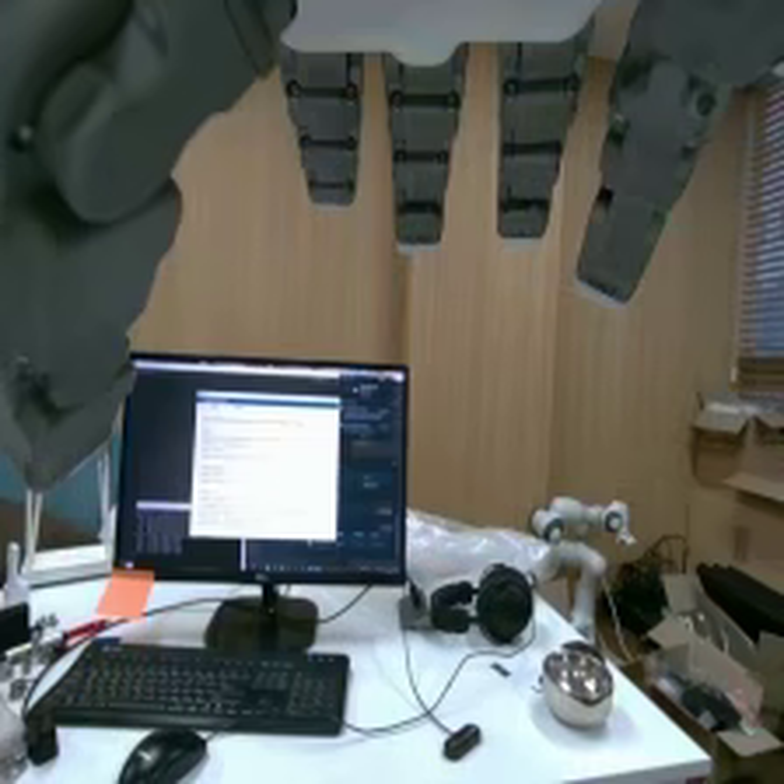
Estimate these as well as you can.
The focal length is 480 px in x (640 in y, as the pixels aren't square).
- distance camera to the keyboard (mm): 727
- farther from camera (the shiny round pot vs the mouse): shiny round pot
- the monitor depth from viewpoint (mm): 917
